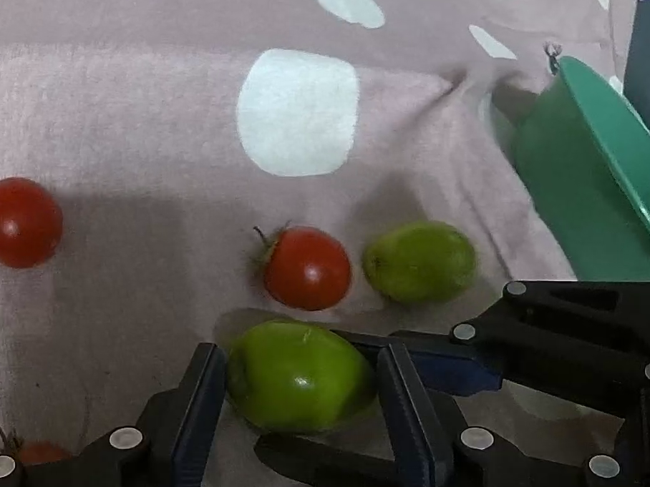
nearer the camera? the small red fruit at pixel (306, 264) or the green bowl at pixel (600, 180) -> the small red fruit
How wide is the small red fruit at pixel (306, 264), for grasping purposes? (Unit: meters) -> approx. 0.030 m
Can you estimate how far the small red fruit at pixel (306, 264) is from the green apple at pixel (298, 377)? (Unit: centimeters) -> approx. 4.8 cm
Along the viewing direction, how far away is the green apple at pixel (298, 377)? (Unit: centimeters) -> approx. 10.7 cm
